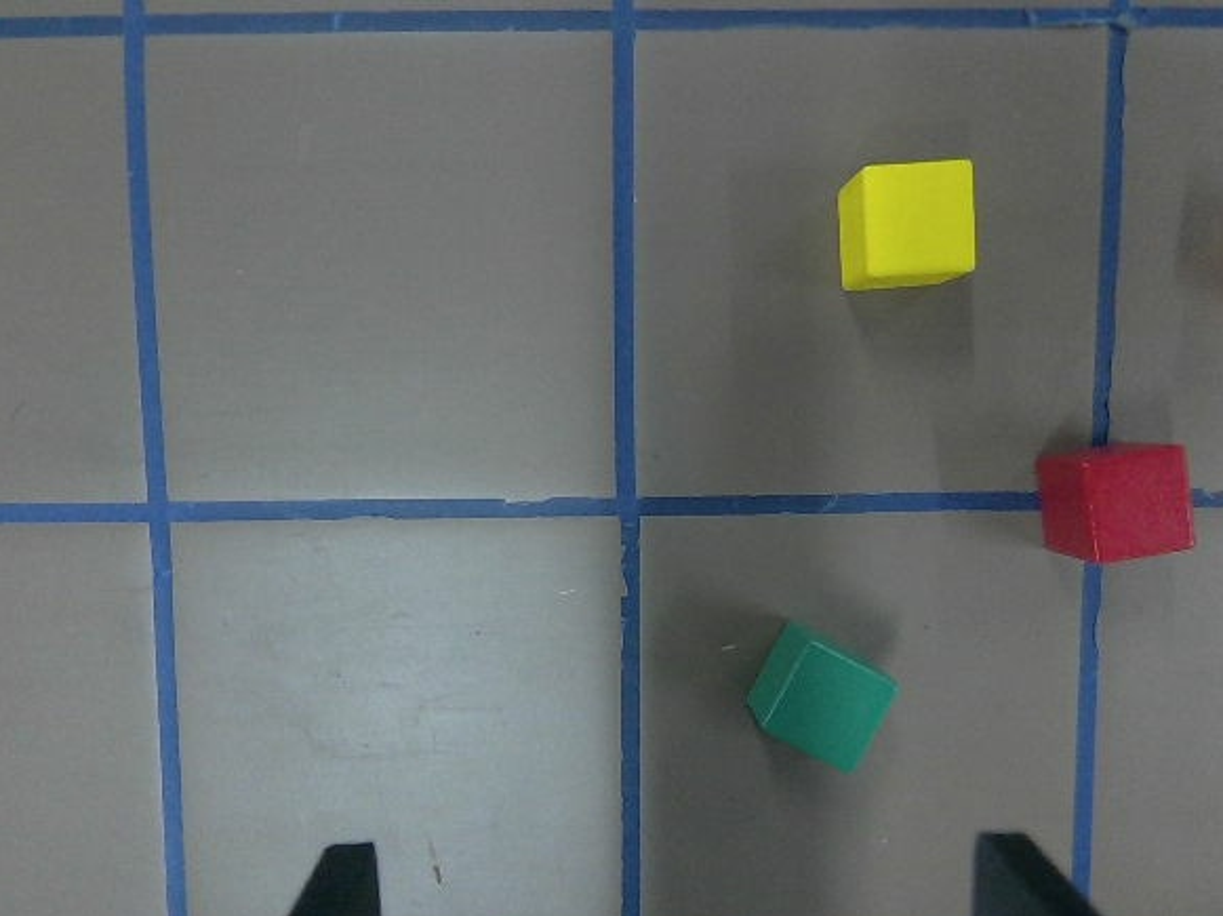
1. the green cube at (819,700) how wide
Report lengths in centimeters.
about 6.0 cm
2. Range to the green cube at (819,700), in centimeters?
about 45.9 cm
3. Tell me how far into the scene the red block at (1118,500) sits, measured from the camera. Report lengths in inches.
about 17.7 in
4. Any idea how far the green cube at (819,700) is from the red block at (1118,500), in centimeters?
about 16.6 cm
